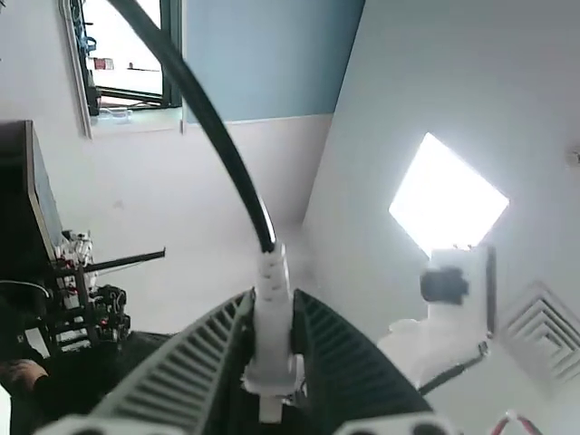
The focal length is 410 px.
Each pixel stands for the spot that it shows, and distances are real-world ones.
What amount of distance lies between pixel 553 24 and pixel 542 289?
1029mm

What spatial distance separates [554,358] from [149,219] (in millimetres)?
2406

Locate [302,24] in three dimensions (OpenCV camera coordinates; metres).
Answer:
(0.069, -1.064, 2.263)

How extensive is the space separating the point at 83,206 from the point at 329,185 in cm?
164.5

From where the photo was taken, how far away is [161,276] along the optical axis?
10.209 ft

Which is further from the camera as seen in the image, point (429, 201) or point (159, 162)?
point (159, 162)

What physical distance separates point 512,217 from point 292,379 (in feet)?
6.229

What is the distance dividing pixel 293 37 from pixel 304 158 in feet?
3.053

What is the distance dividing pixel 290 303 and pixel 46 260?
7.714 ft

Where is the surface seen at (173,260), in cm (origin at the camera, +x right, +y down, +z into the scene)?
(-90.0, 33.0, 317.6)

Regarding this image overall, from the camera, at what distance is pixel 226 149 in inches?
4.06

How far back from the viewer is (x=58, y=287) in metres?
2.100

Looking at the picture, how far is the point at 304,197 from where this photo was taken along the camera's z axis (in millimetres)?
3347

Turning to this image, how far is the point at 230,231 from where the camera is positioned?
10.643 ft

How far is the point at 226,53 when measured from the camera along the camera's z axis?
85.97 inches

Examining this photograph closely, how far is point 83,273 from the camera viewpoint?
2064 millimetres

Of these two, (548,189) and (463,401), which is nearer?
(548,189)

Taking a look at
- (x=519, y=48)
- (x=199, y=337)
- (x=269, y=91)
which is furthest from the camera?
(x=269, y=91)

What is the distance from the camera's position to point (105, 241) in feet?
9.060

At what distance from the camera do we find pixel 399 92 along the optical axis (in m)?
2.215

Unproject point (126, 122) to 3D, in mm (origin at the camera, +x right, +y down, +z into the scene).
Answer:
(-895, -522, 2253)

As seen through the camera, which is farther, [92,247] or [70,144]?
[92,247]

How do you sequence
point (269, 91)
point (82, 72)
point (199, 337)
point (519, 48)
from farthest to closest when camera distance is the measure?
1. point (269, 91)
2. point (82, 72)
3. point (519, 48)
4. point (199, 337)
